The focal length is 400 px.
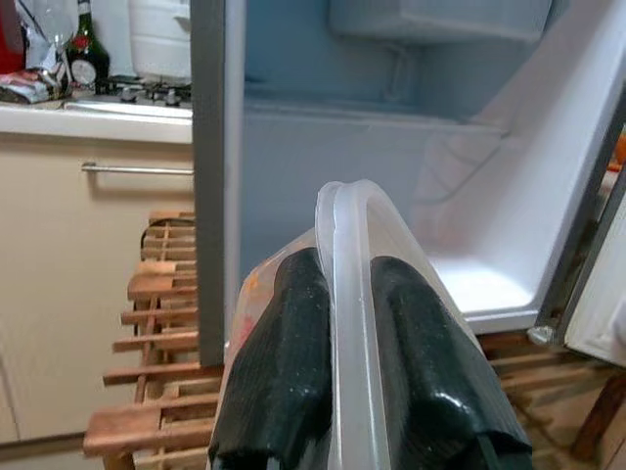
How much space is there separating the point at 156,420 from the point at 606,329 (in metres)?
0.441

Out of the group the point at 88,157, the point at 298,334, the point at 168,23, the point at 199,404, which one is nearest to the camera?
the point at 298,334

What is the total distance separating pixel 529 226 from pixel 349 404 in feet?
1.574

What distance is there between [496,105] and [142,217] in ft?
2.044

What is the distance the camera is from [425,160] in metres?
0.583

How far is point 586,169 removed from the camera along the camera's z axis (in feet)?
1.345

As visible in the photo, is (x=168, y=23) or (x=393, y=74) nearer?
(x=393, y=74)

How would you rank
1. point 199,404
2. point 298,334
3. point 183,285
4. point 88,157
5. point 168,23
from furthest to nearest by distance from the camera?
point 168,23
point 88,157
point 183,285
point 199,404
point 298,334

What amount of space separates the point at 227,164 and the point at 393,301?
25.0cm

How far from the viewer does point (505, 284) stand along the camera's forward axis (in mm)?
508

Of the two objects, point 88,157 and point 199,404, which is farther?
point 88,157

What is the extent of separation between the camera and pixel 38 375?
2.701 ft

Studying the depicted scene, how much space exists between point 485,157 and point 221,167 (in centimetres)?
38.6

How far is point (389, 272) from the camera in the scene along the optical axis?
3.27 inches

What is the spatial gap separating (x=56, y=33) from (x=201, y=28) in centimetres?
96.7

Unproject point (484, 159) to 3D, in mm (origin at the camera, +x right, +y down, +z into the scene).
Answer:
(229, -104, 537)

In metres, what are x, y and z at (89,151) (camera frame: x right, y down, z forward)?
(-0.388, -0.145, 0.675)

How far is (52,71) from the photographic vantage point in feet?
2.572

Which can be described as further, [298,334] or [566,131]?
[566,131]

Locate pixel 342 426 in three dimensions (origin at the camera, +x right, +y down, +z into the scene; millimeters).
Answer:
(5, 33, 68)

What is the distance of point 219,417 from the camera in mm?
62

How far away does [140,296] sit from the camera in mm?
483

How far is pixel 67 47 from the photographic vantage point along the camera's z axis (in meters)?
0.975
